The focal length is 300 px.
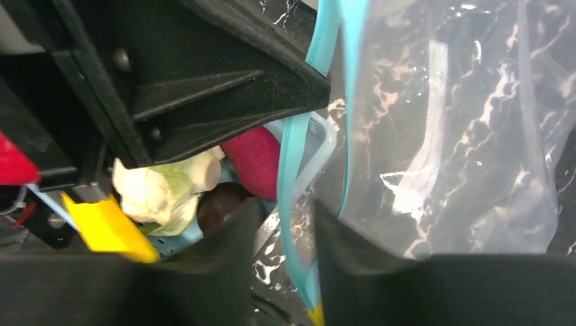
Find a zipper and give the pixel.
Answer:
(293, 170)

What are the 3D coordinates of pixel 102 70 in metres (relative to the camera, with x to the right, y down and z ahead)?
(-0.051, -0.026, 0.079)

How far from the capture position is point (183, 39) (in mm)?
92

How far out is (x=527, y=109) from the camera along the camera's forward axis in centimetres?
29.2

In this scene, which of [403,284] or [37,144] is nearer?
[403,284]

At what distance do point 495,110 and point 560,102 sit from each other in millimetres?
60

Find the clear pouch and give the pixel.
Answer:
[462, 136]

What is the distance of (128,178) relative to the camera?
0.757 ft

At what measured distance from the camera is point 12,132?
7.7 cm

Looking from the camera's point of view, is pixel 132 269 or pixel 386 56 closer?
pixel 132 269

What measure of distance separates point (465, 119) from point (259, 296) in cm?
28.9

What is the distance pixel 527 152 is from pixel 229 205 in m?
0.299

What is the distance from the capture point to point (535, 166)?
29.1 cm

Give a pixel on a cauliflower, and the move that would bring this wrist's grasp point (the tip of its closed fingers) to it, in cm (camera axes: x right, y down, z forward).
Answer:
(164,186), offset (-9.8, -0.3, 8.5)

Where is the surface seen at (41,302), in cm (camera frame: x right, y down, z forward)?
(-2.6, 1.5, 3.1)

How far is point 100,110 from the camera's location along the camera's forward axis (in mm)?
88

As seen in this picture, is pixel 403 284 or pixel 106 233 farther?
pixel 106 233

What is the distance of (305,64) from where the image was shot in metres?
0.114

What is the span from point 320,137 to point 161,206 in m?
0.144

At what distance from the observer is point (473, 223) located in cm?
29.8
